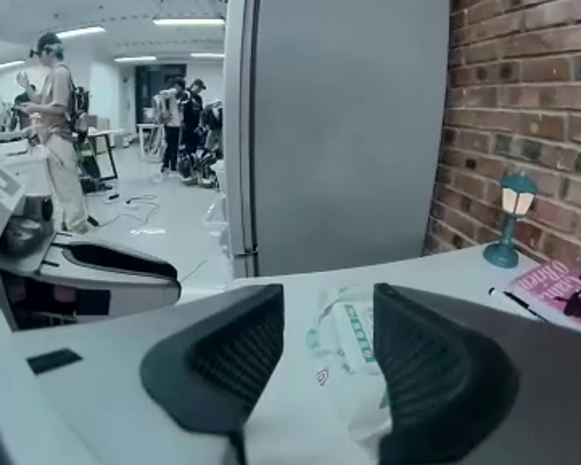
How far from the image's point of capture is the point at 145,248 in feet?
6.15

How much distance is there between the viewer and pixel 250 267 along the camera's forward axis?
61.2 cm

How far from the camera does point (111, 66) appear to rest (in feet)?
10.26

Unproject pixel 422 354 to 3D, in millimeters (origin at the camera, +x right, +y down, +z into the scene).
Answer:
(41, 42, 72)

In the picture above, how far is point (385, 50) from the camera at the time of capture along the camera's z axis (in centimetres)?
41.3

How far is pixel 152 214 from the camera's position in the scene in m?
2.38

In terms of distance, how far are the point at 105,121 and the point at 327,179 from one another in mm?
4638

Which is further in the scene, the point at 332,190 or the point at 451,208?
the point at 451,208

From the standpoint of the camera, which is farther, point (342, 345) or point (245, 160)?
point (245, 160)

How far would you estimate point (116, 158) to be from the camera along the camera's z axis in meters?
3.95

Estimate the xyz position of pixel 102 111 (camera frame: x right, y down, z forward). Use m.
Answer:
(-3.345, -1.844, 3.400)

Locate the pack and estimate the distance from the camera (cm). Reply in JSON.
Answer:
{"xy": [350, 341], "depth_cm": 25.3}

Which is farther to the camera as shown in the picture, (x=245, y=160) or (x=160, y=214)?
(x=160, y=214)

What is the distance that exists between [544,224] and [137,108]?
16.274 feet

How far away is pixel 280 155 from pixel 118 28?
189.17 inches

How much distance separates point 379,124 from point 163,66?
431.3 centimetres

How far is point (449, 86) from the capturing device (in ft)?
1.70

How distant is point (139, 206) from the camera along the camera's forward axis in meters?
2.53
